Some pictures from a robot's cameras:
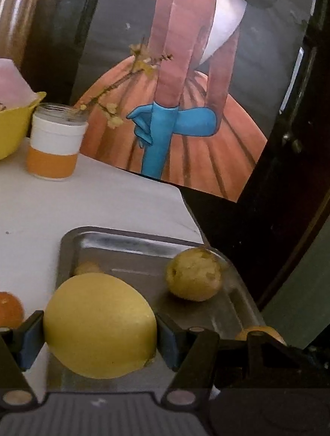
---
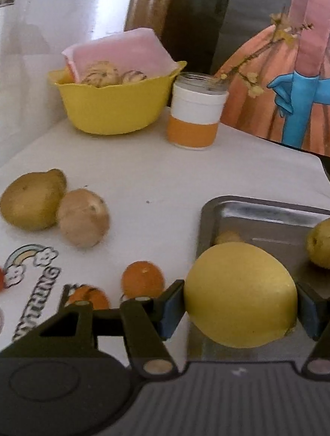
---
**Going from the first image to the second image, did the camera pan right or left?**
left

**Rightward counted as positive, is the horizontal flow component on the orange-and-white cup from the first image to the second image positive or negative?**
positive

